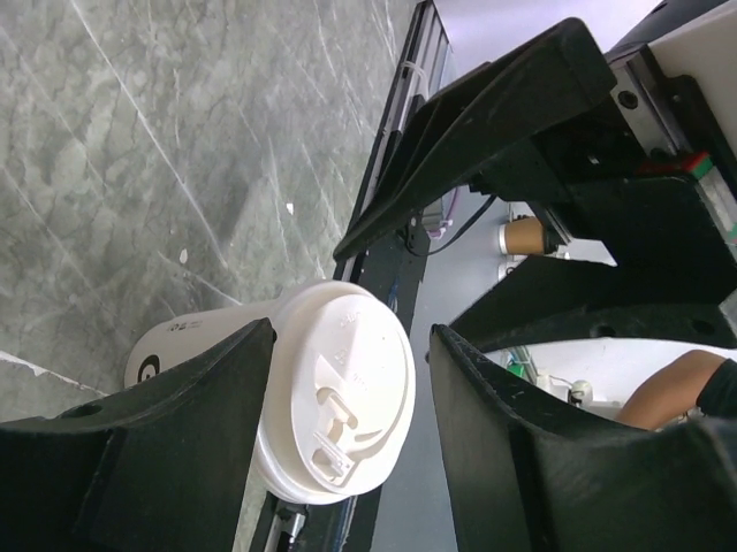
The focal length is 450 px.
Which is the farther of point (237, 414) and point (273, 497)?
point (273, 497)

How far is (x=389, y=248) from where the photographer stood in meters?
0.479

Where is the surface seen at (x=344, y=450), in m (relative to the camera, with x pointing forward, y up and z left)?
(0.166, -0.063, 0.008)

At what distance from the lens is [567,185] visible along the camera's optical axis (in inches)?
6.49

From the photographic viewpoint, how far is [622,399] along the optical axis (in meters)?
1.092

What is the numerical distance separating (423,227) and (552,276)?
37.8cm

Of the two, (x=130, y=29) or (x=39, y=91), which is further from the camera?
(x=130, y=29)

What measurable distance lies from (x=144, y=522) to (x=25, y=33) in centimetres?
22.4

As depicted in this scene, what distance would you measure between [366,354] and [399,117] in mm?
406

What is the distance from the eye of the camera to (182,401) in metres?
0.083

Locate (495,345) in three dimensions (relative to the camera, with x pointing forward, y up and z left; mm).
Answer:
(189, -28, -54)

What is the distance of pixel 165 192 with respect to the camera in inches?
9.90

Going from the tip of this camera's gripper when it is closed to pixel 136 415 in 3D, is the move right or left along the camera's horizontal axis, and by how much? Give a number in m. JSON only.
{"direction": "left", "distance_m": 0.032}

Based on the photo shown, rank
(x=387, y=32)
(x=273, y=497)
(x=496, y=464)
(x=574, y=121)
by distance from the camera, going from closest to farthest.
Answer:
(x=496, y=464) < (x=574, y=121) < (x=273, y=497) < (x=387, y=32)

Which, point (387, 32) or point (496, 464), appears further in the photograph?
point (387, 32)

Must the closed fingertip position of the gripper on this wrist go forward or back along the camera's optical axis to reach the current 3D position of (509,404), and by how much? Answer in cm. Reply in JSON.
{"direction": "back", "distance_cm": 6.8}

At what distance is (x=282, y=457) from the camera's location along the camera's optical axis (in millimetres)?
152

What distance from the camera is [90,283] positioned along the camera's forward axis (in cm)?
21.3

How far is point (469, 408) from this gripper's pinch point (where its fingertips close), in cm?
6.2

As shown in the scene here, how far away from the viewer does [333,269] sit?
0.393m

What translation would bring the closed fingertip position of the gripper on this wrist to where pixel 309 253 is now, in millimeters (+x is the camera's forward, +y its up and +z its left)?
(213, 38, 40)

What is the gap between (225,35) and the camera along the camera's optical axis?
29.7 centimetres

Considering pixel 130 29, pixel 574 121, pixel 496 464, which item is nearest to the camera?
pixel 496 464

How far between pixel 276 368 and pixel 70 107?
16.6 cm

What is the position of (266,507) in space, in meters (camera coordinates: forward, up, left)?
(0.306, -0.157, 0.068)

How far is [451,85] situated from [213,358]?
0.439 ft

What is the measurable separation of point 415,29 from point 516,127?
0.557m
